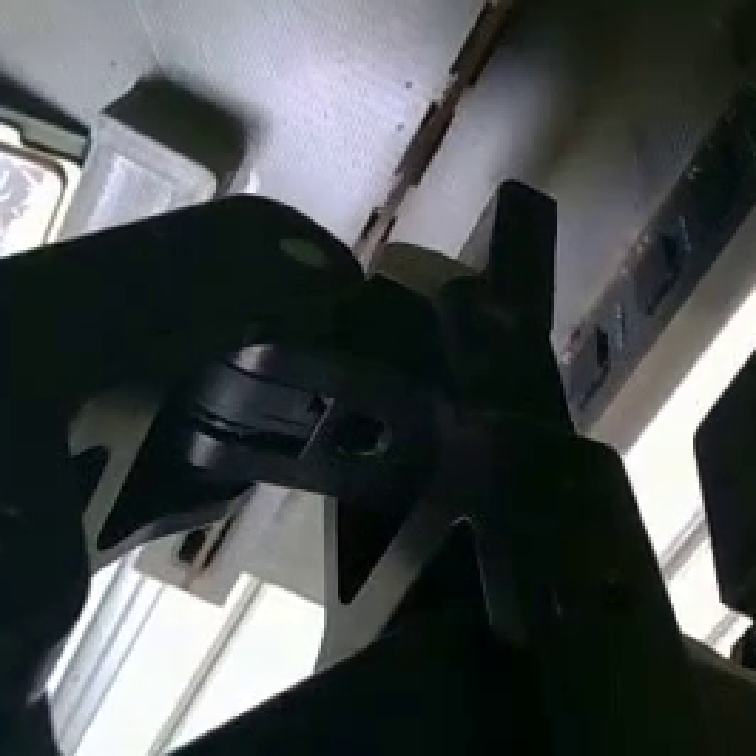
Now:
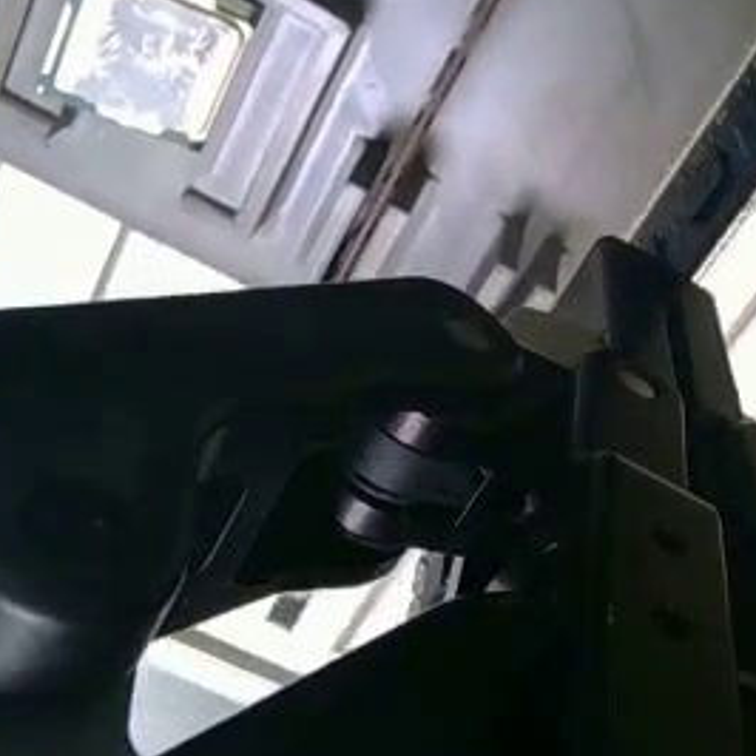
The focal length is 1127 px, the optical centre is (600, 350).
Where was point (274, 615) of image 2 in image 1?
out of view
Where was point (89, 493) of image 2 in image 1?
on the gripper
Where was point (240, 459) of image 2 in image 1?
on the gripper
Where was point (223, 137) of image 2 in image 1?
hidden
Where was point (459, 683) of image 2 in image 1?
on the gripper
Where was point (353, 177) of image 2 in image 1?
hidden
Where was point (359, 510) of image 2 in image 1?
on the gripper
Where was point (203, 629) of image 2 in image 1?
out of view
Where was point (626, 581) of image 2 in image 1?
on the gripper
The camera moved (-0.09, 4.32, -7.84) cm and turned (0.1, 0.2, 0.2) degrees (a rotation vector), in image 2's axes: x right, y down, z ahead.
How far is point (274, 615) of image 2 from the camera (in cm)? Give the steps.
Same point in image 1: out of view, so can't triangulate
Depth by eye ~ 33.1 cm
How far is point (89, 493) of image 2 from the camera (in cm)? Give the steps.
Same point in image 1: it moves with the camera, so can't triangulate
Depth by eye ~ 7.5 cm
